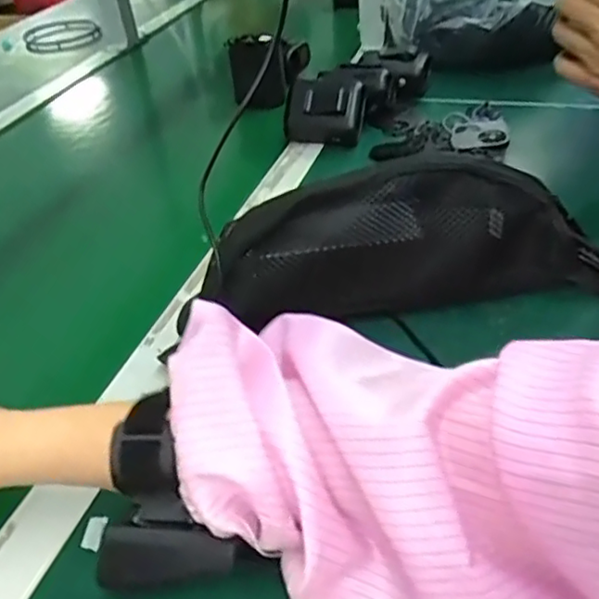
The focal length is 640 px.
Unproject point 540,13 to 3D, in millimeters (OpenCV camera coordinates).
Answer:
(310, -368, 820)

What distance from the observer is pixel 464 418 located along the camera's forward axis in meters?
0.264

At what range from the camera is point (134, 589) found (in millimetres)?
311

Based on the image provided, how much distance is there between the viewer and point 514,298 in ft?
1.562

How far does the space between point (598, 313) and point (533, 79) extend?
50.8cm

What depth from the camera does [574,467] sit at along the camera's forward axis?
0.741ft

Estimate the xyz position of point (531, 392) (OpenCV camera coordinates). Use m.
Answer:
(0.092, 0.037, 0.252)

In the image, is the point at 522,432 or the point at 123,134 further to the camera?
the point at 123,134

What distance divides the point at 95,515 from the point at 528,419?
0.249 metres

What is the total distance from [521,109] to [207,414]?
634mm

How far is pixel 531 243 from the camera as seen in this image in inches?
18.08

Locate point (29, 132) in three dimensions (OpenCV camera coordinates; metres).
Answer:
(-0.405, -0.251, 0.954)

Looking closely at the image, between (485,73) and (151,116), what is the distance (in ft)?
1.990

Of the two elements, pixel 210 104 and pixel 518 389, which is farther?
pixel 210 104

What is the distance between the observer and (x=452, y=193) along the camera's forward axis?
44.4cm

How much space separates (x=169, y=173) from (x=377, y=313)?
0.821 m

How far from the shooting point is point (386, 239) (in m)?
0.468

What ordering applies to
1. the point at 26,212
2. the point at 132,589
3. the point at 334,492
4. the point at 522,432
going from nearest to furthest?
the point at 522,432, the point at 334,492, the point at 132,589, the point at 26,212

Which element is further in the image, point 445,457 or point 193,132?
point 193,132

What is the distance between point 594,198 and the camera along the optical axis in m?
0.529

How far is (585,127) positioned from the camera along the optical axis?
787 mm

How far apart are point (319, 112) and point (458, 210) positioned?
0.287 m

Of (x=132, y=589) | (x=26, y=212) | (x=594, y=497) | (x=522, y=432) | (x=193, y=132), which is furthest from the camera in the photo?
(x=193, y=132)
